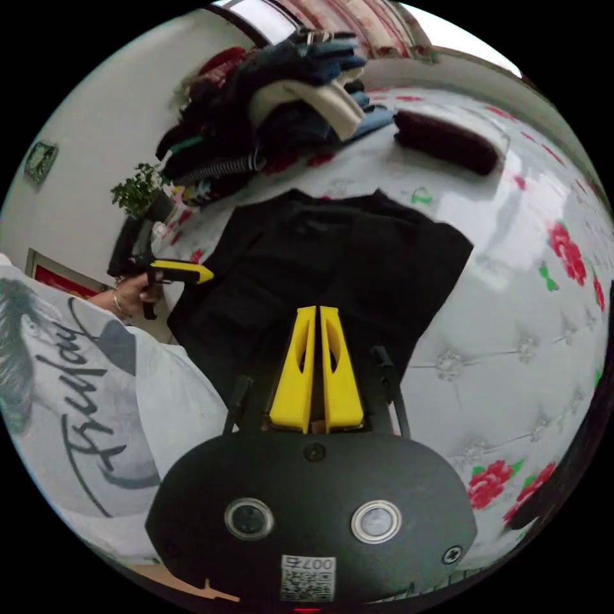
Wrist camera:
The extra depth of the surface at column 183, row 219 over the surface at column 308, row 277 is 424 millimeters.
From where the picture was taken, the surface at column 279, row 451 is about 44 millimeters away.
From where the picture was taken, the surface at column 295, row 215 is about 299 millimeters away.
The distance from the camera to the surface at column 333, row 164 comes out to 342 millimeters.
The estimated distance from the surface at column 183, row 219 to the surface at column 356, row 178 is 811 millimeters.
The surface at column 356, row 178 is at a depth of 295 millimeters.
